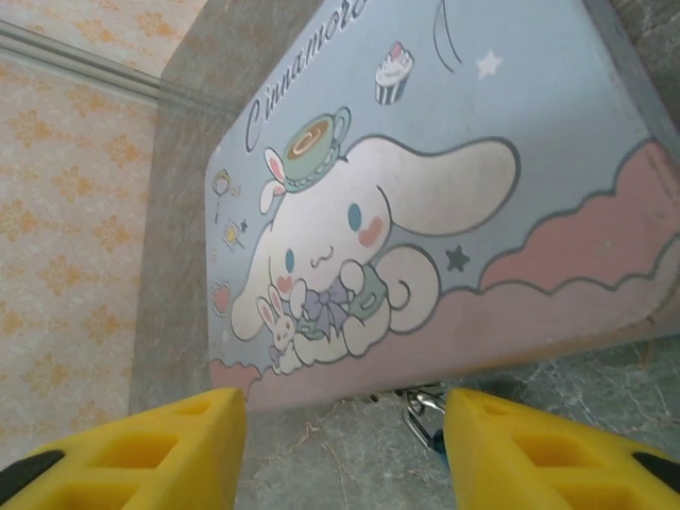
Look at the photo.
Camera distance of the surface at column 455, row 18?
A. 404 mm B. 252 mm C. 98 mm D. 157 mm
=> C.
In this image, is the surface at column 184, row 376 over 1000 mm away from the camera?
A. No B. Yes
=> A.
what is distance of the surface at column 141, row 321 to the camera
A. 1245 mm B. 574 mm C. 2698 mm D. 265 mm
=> B.
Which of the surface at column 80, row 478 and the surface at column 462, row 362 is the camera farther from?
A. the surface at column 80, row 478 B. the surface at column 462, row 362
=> B.
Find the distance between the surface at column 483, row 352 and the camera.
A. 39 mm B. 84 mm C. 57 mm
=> B.
